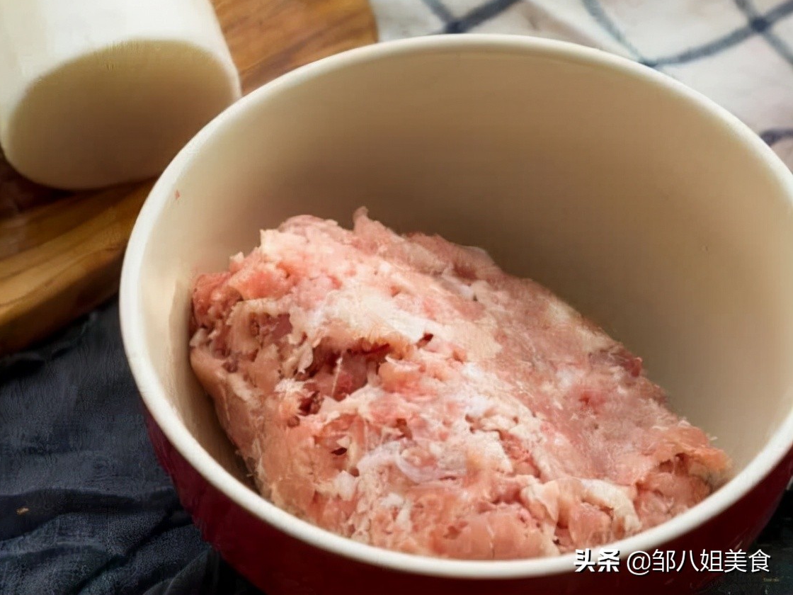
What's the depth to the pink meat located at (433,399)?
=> around 29.8 cm
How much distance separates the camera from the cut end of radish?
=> around 39.8 cm
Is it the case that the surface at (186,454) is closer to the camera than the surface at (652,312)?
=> yes
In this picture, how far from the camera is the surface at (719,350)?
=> around 32.9 cm
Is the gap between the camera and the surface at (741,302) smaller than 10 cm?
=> no
